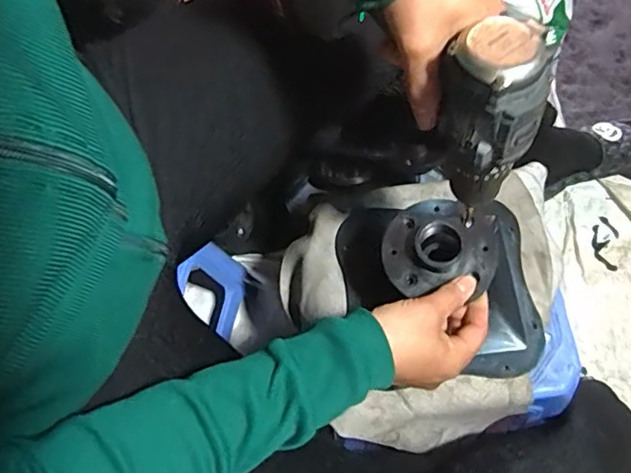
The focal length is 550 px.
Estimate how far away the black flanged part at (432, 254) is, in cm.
47.1
